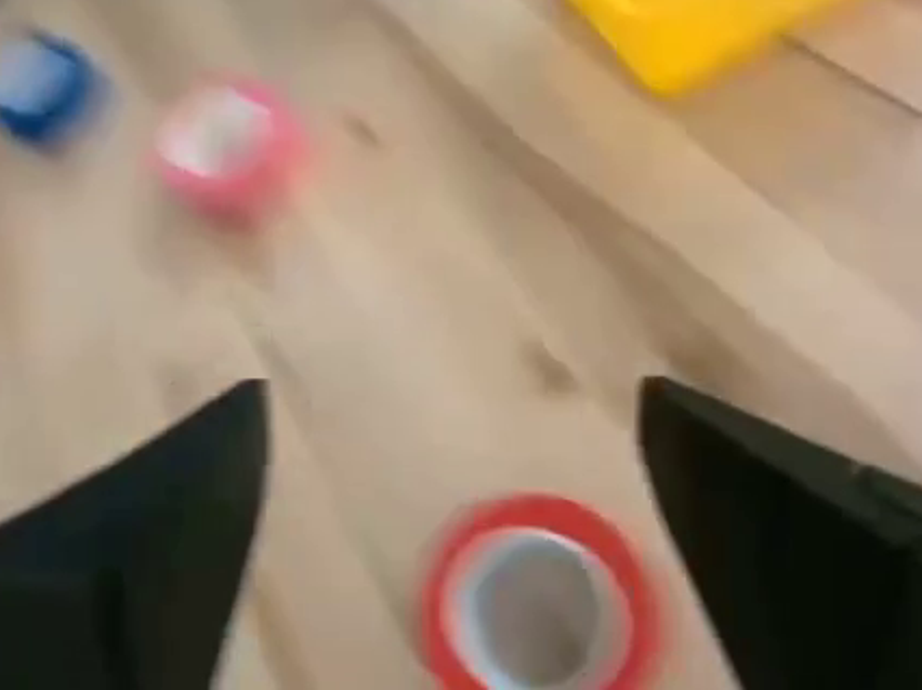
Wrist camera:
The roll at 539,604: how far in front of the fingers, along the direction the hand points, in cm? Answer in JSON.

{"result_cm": 6}

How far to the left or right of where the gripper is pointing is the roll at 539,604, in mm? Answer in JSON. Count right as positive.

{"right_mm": 28}

